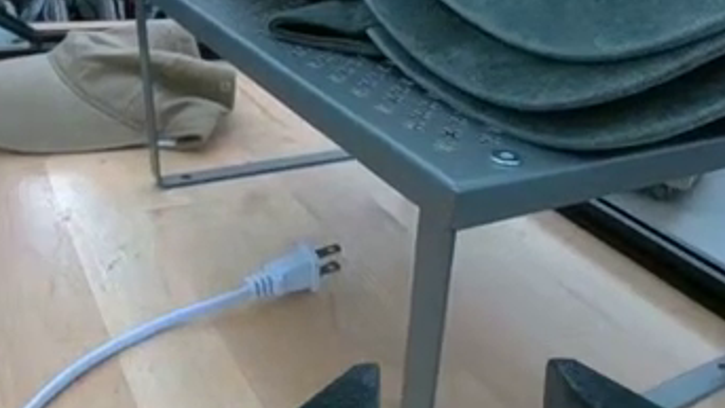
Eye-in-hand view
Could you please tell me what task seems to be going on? The gripper may be about to pick up the power cord lying on the wooden surface.
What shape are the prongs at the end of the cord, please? They are flat, narrow blades that run side by side.
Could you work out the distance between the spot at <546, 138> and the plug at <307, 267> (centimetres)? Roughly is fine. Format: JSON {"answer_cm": 19}
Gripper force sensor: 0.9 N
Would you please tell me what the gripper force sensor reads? The gripper force sensor reads 0.9 N.
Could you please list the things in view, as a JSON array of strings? ["tan cap", "grey metal stand", "stack of dark caps", "white power cord with plug", "wooden surface", "gripper fingers"]
